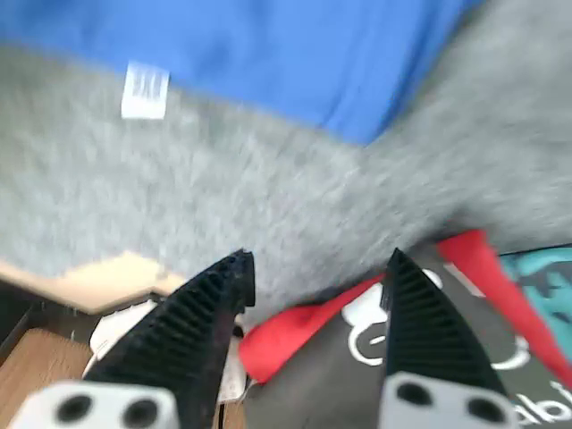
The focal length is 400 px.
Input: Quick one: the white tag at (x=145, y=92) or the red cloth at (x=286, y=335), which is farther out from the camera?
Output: The more distant is the red cloth.
